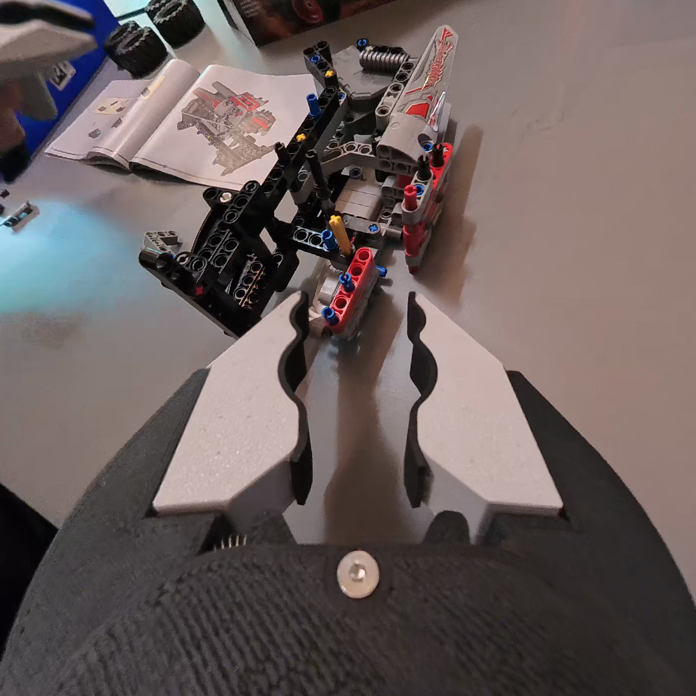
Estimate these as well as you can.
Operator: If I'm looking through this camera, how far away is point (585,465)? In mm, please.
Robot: Estimated at 69 millimetres.
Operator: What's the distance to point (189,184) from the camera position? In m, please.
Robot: 0.291 metres from the camera.
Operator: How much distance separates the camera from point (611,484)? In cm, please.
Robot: Looks like 6.6 centimetres.
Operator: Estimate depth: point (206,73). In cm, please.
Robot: 32.8 centimetres, roughly.
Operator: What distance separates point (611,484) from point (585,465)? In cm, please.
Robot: About 0.5 centimetres.
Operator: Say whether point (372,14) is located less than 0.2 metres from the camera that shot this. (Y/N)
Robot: N
